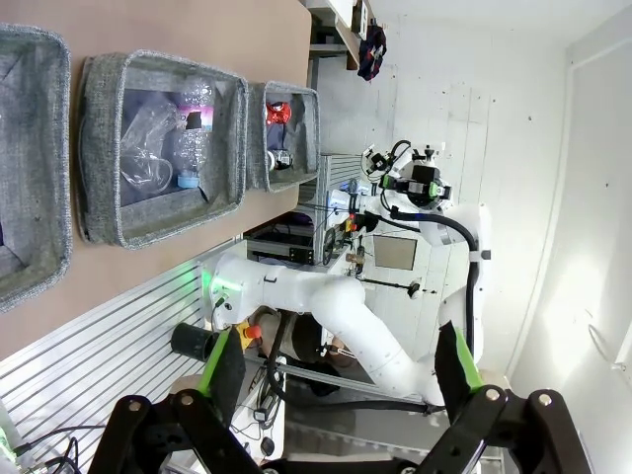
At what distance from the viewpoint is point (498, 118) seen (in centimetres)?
306.0

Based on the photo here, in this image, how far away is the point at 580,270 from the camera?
2.39m

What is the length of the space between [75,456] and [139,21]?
0.74 meters

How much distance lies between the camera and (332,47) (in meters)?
2.32

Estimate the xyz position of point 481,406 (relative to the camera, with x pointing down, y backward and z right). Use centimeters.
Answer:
(5.4, -10.1, 5.3)

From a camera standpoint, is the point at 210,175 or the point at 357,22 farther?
the point at 357,22

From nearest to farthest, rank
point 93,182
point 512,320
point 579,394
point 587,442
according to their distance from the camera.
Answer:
point 93,182 < point 587,442 < point 579,394 < point 512,320

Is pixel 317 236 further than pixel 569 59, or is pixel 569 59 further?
pixel 569 59

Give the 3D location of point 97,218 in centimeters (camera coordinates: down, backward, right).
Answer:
(-2.7, -34.3, -24.6)

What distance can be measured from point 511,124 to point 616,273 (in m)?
1.83

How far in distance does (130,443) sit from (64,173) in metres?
0.26

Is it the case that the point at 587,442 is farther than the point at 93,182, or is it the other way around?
the point at 587,442

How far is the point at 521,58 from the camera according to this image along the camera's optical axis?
280.6 cm

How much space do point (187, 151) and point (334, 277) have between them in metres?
0.51

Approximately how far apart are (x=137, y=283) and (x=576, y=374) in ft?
9.67

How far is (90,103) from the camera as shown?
305 mm

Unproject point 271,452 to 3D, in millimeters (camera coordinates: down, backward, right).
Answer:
(784, -1171, -182)

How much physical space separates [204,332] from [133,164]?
0.50 metres

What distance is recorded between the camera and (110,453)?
7.7 cm

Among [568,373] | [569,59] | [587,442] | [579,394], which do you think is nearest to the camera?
[587,442]

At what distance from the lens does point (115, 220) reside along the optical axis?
331 mm

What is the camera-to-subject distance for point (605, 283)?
6.358 feet

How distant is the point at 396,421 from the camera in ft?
11.29
